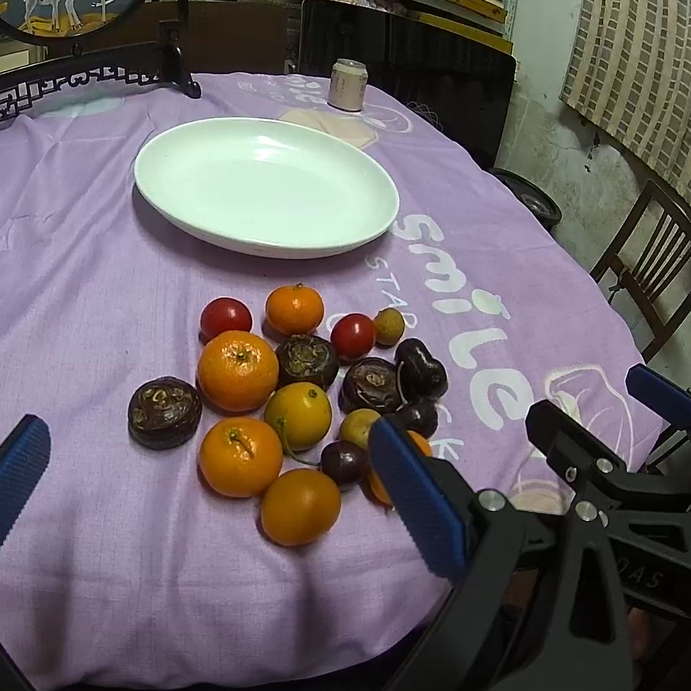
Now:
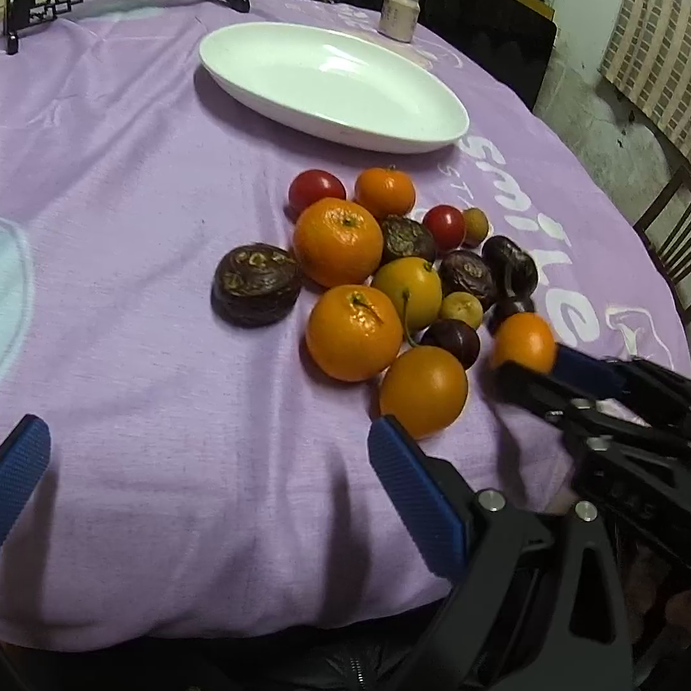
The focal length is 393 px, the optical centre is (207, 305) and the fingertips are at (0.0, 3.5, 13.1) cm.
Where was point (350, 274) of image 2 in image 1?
[245, 402]
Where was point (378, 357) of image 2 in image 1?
[254, 481]
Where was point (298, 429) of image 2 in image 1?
[190, 537]
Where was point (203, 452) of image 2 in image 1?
[114, 552]
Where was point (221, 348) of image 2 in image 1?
[134, 468]
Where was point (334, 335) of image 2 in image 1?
[215, 465]
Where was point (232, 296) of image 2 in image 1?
[139, 428]
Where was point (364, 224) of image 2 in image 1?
[257, 357]
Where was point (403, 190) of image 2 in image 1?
[308, 309]
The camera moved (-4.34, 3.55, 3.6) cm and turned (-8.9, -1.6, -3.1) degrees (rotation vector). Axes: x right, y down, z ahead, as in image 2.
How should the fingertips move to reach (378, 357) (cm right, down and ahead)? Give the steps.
Same point in image 1: (254, 481)
Lens distortion: too large to triangulate
Depth by eye ≈ 13.9 cm
Right of the camera ≈ 6.6 cm
Down from the camera ≈ 2.0 cm
From the fingertips = (right, down, depth) - fingertips = (6.6, 2.0, 13.9) - (0.0, 3.5, 13.1) = (6.6, -1.5, 0.8) cm
Is that point where the fingertips would close? no
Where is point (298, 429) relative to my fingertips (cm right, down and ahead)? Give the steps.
Same point in image 1: (190, 537)
Lens distortion: too large to triangulate
Depth by eye ≈ 14.3 cm
Right of the camera ≈ 3.5 cm
Down from the camera ≈ 4.8 cm
From the fingertips = (right, down, depth) - fingertips = (3.5, 4.8, 14.3) - (0.0, 3.5, 13.1) = (3.5, 1.3, 1.2) cm
Is that point where the fingertips would close? maybe
